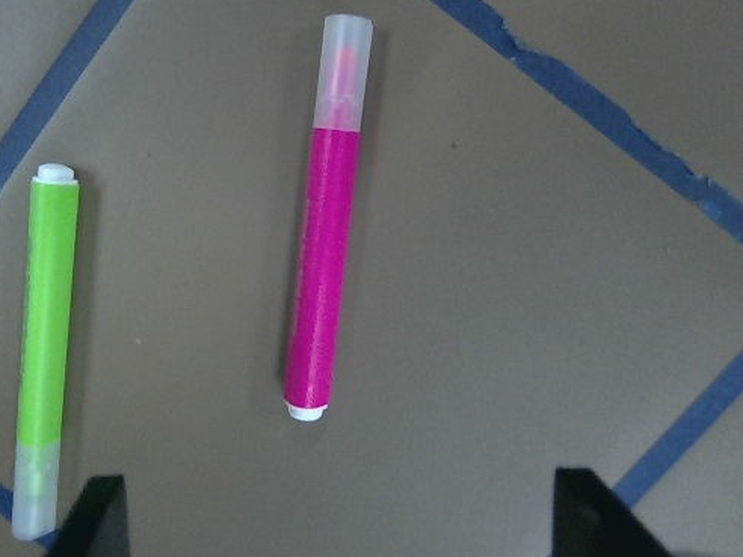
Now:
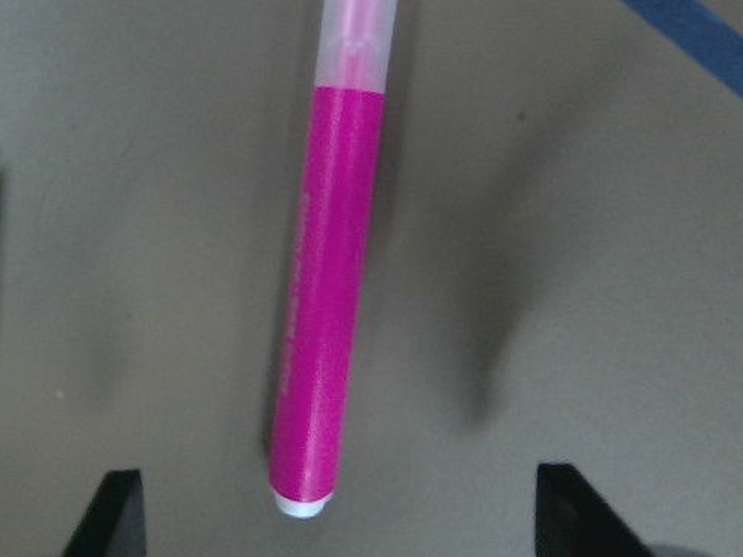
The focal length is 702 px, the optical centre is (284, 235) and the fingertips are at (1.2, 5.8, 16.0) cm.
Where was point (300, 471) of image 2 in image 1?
[305, 388]
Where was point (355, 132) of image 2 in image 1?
[340, 158]
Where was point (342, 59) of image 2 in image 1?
[330, 110]
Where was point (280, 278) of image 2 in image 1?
[290, 258]
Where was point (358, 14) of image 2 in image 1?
[341, 81]
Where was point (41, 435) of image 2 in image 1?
[124, 371]
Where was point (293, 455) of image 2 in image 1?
[300, 376]
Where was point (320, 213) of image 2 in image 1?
[318, 213]
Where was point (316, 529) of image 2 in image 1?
[316, 430]
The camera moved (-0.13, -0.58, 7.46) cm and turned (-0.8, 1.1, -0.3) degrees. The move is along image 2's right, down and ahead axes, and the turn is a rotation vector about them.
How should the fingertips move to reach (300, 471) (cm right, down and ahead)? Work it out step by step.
Match in image 1: (305, 388)
Lens distortion: small
Corrected for the turn = (305, 388) rotated by (0.8, -1.1, 0.3) degrees = (291, 378)
Disparity in y = 378 - 471 = -93 px
Pixels from centre = 378 - 235 = 143 px
Depth = (focal length · move down - pixels from centre · move ahead) / disparity = (702 · (-0.58) - 143 · 7.46) / (-93) = (-407.16 - 1066.78) / (-93) = -1473.94 / (-93) = 15.8 cm
Right of the camera = (x - centre x) · depth / focal length = (300 - 284) · 15.8 / 702 = 0.4 cm
Down from the camera = (y - centre y) · depth / focal length = (471 - 235) · 15.8 / 702 = 5.3 cm
From the fingertips = (right, down, depth) - fingertips = (0.4, 5.3, 15.8) - (1.2, 5.8, 16.0) = (-0.8, -0.5, -0.2) cm
Would closing now pinch that exact spot? yes
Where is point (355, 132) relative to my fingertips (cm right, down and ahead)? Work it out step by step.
Match in image 1: (340, 158)
Lens distortion: small
Corrected for the turn = (340, 158) rotated by (0.8, -1.1, 0.3) degrees = (327, 148)
Disparity in x = 327 - 355 = -28 px
Pixels from centre = 327 - 284 = 43 px
Depth = (focal length · move right - pixels from centre · move ahead) / disparity = (702 · (-0.13) - 43 · 7.46) / (-28) = (-91.26 - 320.78) / (-28) = -412.04 / (-28) = 14.7 cm
Right of the camera = (x - centre x) · depth / focal length = (355 - 284) · 14.7 / 702 = 1.5 cm
Down from the camera = (y - centre y) · depth / focal length = (132 - 235) · 14.7 / 702 = -2.2 cm
From the fingertips = (right, down, depth) - fingertips = (1.5, -2.2, 14.7) - (1.2, 5.8, 16.0) = (0.3, -8.0, -1.3) cm
Would closing now pinch that exact spot? no
